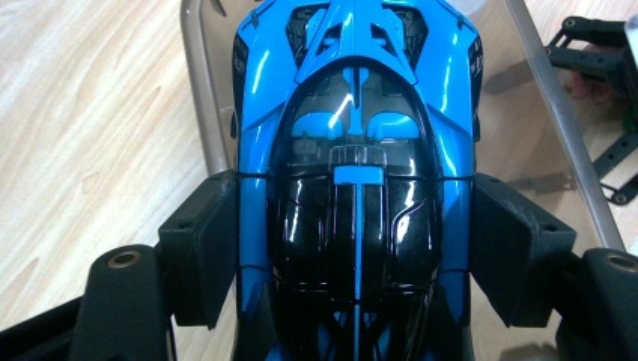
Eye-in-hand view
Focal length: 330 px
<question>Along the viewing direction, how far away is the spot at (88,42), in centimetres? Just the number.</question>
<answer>30.3</answer>
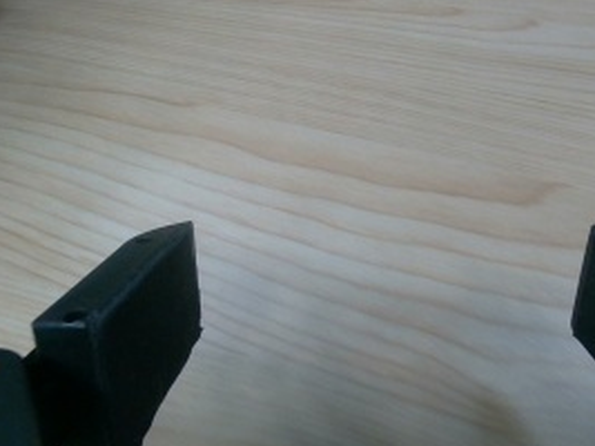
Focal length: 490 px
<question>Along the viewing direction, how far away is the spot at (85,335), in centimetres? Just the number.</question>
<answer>6.4</answer>
